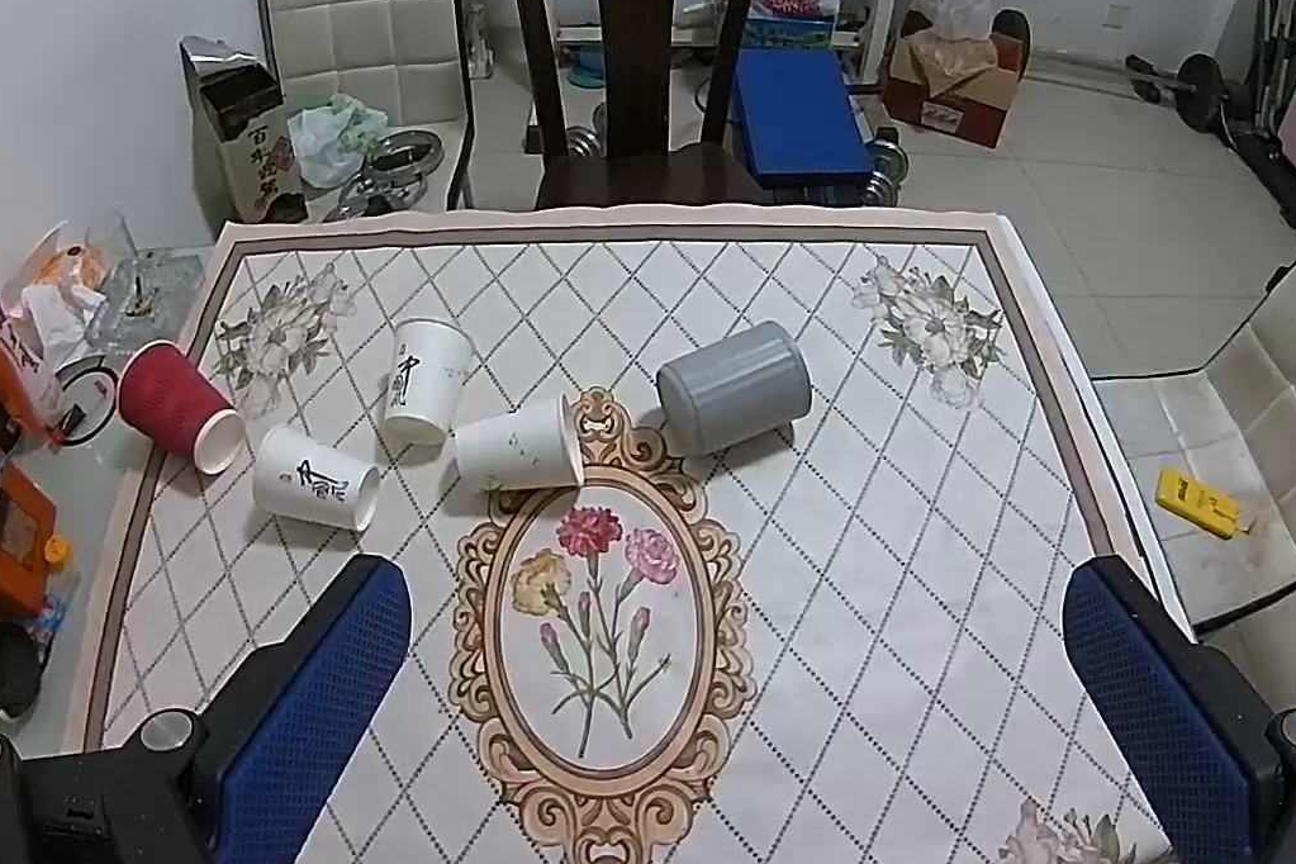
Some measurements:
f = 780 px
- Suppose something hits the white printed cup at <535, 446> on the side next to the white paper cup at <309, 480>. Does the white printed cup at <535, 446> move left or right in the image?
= right
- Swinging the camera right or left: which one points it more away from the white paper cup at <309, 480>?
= right
